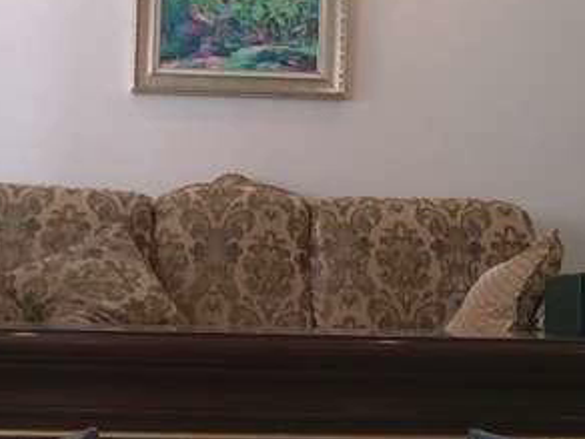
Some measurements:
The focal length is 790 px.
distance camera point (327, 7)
Approximately 3.00m.

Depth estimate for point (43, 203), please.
Depth: 2.54m.

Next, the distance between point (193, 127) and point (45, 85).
I get 0.57m.

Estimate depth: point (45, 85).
It's 2.88m away.

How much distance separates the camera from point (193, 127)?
2.92m, roughly.

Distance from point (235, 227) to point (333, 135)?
~0.61m

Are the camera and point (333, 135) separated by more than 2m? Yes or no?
yes

